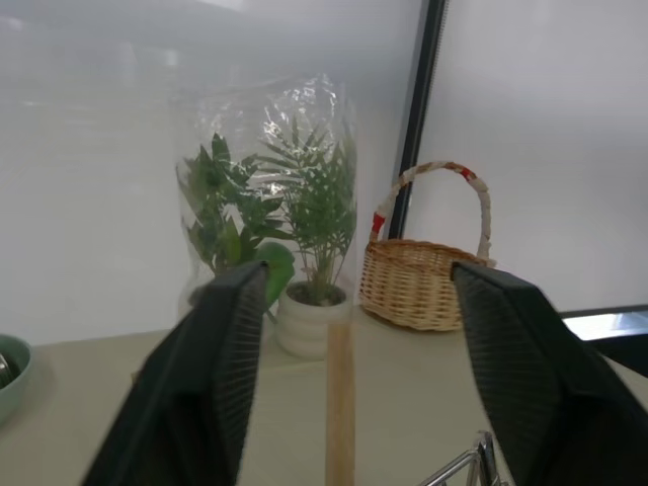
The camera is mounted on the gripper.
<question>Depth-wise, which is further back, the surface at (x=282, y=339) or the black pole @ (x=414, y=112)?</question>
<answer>The black pole @ (x=414, y=112)</answer>
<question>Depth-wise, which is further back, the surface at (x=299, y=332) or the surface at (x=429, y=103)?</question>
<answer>The surface at (x=429, y=103)</answer>
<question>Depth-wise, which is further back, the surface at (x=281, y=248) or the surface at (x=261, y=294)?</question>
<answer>The surface at (x=281, y=248)</answer>
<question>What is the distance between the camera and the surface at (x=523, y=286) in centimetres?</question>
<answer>About 7.9 centimeters</answer>
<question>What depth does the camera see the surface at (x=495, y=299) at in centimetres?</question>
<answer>About 7.8 centimeters</answer>
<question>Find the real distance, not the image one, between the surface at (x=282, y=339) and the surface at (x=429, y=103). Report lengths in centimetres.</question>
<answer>About 59.4 centimeters</answer>
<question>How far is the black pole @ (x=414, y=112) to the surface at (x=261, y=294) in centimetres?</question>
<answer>About 79.7 centimeters</answer>
